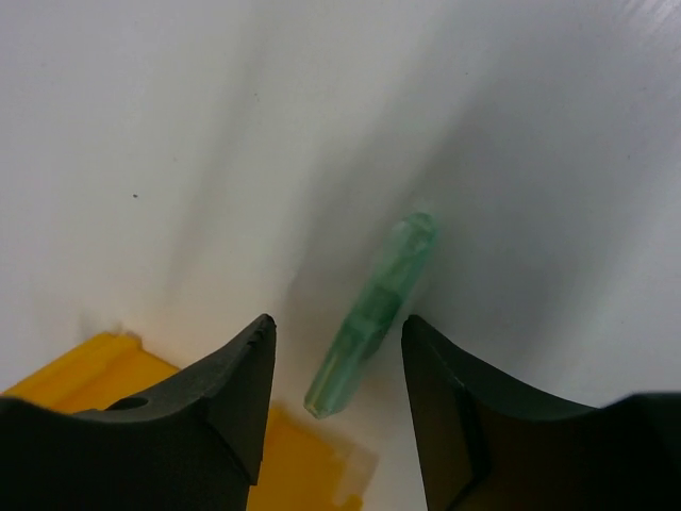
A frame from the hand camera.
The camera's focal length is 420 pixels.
Q: Camera-to-spot at (574, 219) range?
A: roughly 112 mm
Q: Looking at this photo, what's the depth of the spot at (557, 55)?
A: roughly 100 mm
Q: How far from the camera would you say the spot at (4, 110) is?
A: roughly 193 mm
